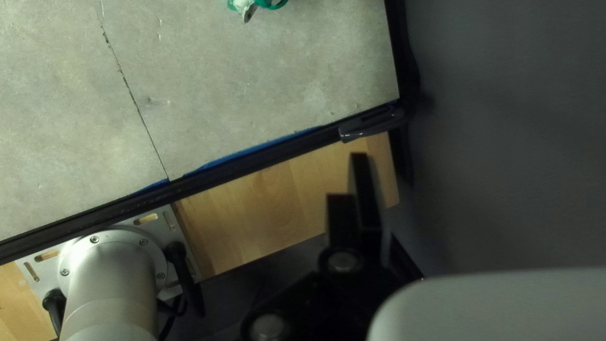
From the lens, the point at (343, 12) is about 567 millimetres away.
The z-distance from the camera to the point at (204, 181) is 595 millimetres.
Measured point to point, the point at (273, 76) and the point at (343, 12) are 108 millimetres apart.
